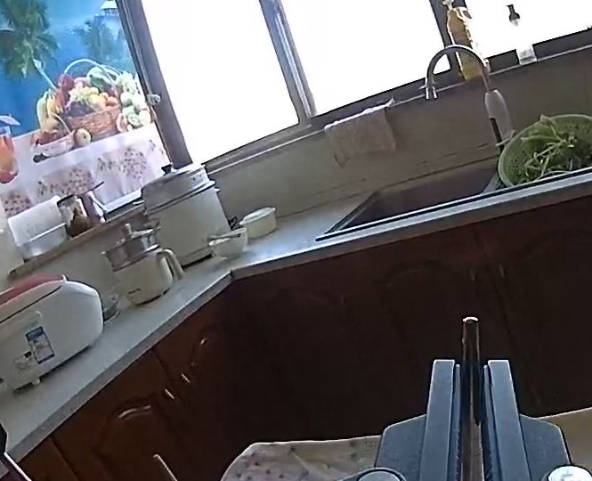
1. What's the camera's distance to pixel column 241, row 25? (Unit: centimetres)
211
2. Tell me how far into the scene pixel column 116, row 159 sits, measured from the camera. (Unit: centimetres)
213
3. distance camera pixel column 73, row 362
(Unit: centimetres)
128
